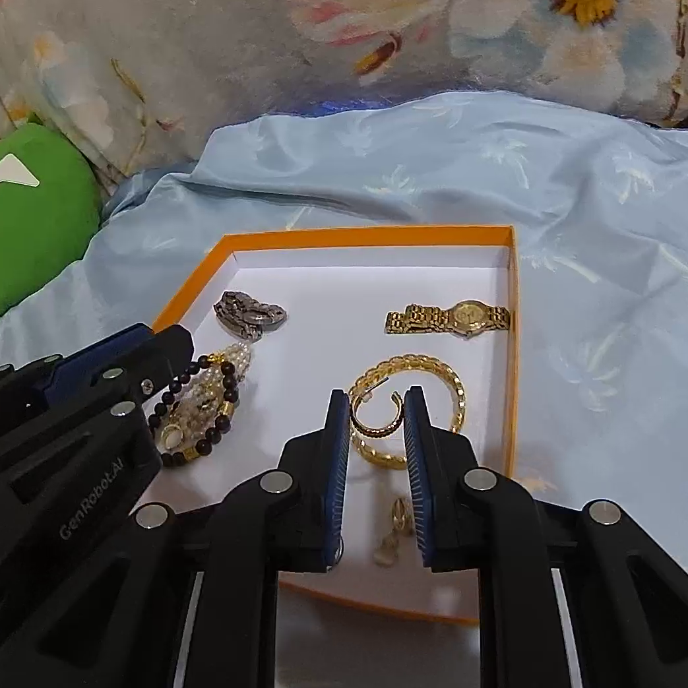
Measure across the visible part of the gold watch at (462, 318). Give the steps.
Real size ≈ 6.8 cm
Edges: (386, 318), (510, 318)
Size in pixels = 510 - 386 = 124 px
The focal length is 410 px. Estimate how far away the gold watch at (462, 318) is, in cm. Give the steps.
Distance from the camera = focal length × real size / size in pixels = 410 × 6.8 / 124 = 22.5 cm
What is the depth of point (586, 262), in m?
0.23
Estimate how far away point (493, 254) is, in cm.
24.1
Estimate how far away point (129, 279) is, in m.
0.32
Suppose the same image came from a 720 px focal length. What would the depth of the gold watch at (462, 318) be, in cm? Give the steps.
Distance from the camera = focal length × real size / size in pixels = 720 × 6.8 / 124 = 39.5 cm
